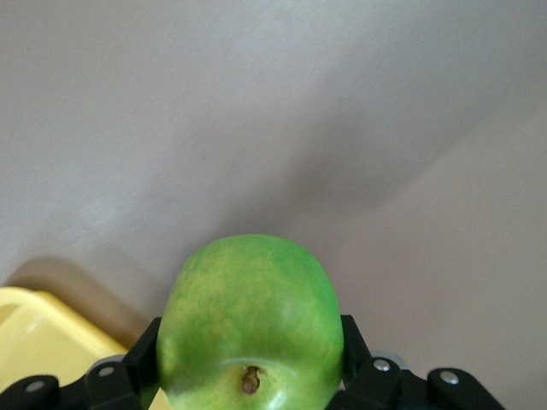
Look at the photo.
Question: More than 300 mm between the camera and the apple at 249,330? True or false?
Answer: False

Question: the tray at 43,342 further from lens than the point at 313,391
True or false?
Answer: True

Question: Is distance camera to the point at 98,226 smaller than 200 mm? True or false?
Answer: False

